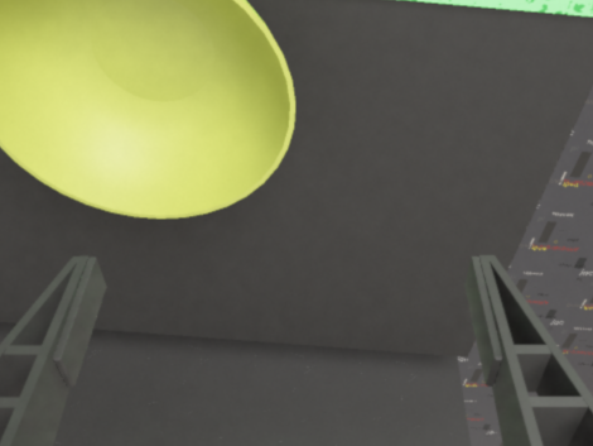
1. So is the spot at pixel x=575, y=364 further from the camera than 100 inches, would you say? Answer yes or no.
No
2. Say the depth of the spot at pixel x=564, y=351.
67.2 inches
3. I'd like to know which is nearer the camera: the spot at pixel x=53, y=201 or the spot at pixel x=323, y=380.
The spot at pixel x=53, y=201
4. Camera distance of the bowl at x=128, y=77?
16.9 inches
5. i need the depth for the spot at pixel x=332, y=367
28.1 inches
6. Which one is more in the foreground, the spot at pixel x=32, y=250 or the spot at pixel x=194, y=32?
The spot at pixel x=194, y=32
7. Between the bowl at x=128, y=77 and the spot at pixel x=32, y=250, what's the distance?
8.6 inches
